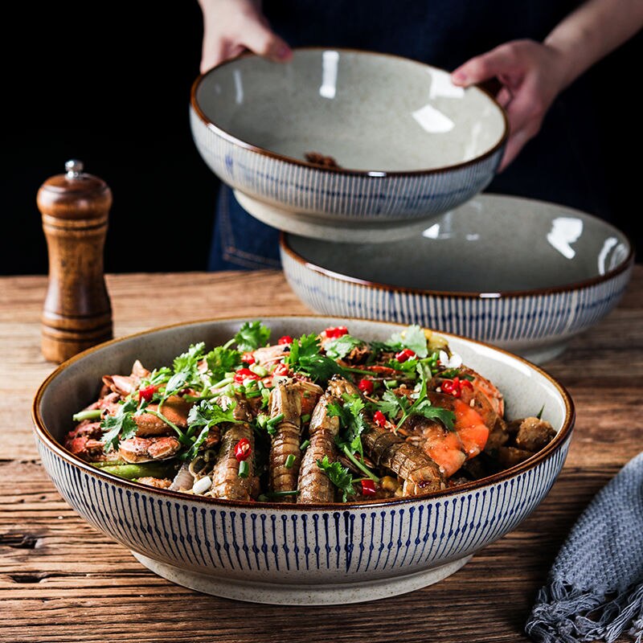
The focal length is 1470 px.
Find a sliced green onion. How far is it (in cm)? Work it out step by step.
Pixel: (360, 464)
Edge pixels: (342, 448), (378, 481)
Size in the image = sqrt((378 - 342)^2 + (481 - 448)^2) = 49 px
Physical size ≈ 2.8 cm
Distance = focal length * physical size / size in the image = 1470 * 2.8 / 49 = 84.0 cm
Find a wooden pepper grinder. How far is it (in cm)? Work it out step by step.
Pixel: (75, 262)
Edge pixels: (71, 355), (75, 161)
Size in the image = sqrt((75 - 71)^2 + (355 - 161)^2) = 194 px
Physical size ≈ 14.9 cm
Distance = focal length * physical size / size in the image = 1470 * 14.9 / 194 = 112.9 cm
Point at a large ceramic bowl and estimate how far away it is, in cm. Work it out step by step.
Pixel: (294, 530)
Edge pixels: (49, 473), (539, 501)
Size in the image = sqrt((539 - 49)^2 + (501 - 473)^2) = 491 px
Physical size ≈ 26.5 cm
Distance = focal length * physical size / size in the image = 1470 * 26.5 / 491 = 79.3 cm
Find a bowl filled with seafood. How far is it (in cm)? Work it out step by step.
Pixel: (302, 452)
Edge pixels: (41, 448), (563, 456)
Size in the image = sqrt((563 - 41)^2 + (456 - 448)^2) = 522 px
Physical size ≈ 30.1 cm
Distance = focal length * physical size / size in the image = 1470 * 30.1 / 522 = 84.8 cm
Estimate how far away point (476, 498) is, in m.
0.785
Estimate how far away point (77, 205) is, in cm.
109.4
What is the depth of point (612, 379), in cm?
115.5
